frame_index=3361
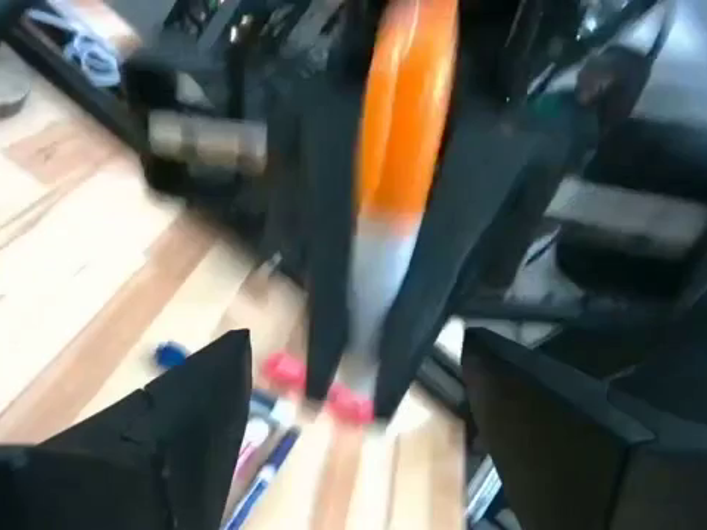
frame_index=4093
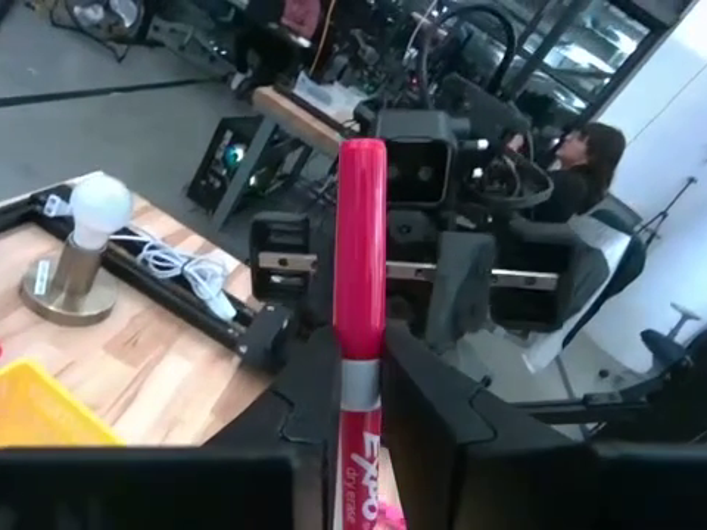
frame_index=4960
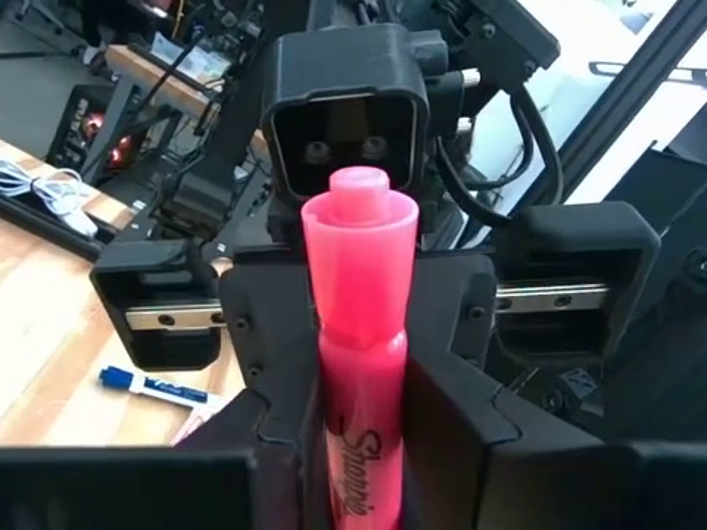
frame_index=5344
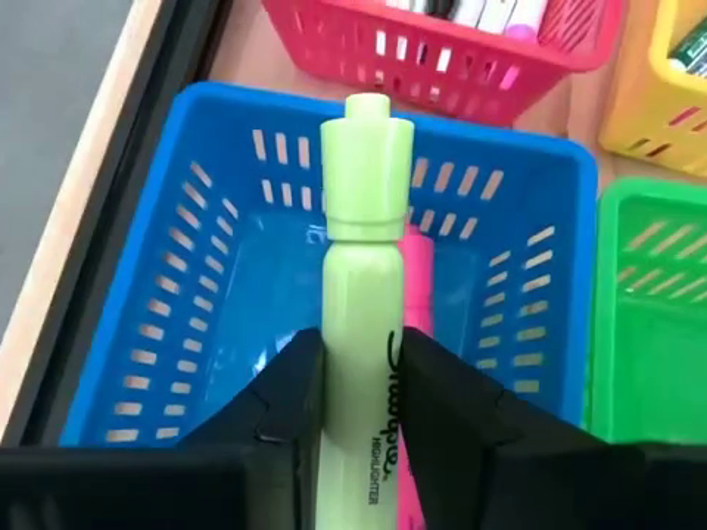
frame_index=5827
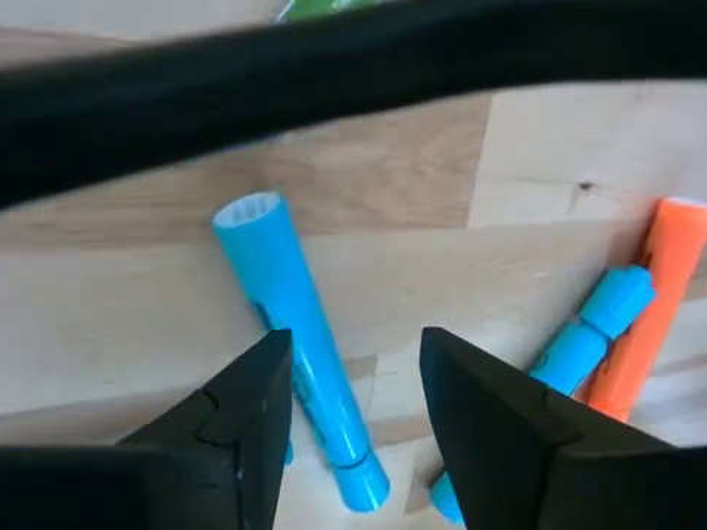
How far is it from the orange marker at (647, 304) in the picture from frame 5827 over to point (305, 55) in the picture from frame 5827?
~15.9 centimetres.

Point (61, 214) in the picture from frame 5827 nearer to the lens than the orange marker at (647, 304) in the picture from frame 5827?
Yes.

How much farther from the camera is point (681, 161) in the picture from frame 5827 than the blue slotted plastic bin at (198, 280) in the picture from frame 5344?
4.1 centimetres.

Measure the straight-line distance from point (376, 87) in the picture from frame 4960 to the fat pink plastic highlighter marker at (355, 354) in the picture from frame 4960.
~8.4 centimetres.

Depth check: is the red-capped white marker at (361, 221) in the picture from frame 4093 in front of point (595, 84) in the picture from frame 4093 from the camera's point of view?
Yes.

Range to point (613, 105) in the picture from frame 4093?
~381.9 centimetres.

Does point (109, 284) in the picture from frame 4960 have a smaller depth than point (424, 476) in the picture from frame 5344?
No.

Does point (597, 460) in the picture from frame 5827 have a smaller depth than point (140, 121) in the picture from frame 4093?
Yes.

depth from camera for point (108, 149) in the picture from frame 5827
~10.1 centimetres.

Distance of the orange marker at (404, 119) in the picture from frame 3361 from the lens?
~8.6 centimetres.

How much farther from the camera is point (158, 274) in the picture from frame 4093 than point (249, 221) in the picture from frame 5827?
48.4 centimetres.

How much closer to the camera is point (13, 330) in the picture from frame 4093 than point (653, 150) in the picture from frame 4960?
231.3 centimetres.

